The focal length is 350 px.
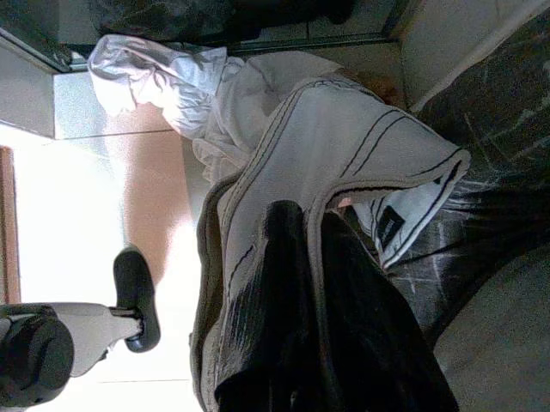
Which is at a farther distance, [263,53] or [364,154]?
[263,53]

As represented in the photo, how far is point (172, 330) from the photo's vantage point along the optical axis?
0.66m

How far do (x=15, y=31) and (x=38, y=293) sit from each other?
47.6cm

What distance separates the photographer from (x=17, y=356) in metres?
0.30

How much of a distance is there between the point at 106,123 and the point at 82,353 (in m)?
0.43

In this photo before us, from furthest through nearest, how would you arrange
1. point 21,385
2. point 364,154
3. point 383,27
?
point 383,27 > point 21,385 > point 364,154

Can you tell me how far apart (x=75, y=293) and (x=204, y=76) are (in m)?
0.48

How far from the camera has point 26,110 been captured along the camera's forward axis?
606 millimetres

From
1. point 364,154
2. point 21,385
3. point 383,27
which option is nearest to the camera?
point 364,154

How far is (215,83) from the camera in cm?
58.9

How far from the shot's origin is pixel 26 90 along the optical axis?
60.6cm

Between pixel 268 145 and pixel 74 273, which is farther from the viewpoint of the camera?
pixel 74 273

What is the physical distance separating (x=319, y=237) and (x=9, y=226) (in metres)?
0.81

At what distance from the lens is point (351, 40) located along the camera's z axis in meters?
0.62

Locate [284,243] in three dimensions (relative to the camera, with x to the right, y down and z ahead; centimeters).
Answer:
(0.2, 0.9, 7.2)

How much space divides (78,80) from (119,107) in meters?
0.17

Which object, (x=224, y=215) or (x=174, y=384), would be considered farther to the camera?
(x=174, y=384)

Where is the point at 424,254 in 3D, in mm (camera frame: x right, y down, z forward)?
(98, 35, 228)

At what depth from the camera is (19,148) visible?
0.68 metres

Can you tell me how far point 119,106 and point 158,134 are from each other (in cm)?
9.2

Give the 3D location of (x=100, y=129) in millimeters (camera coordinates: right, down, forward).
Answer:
(-339, -141, 666)

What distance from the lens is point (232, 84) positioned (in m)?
0.58

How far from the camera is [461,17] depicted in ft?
1.26
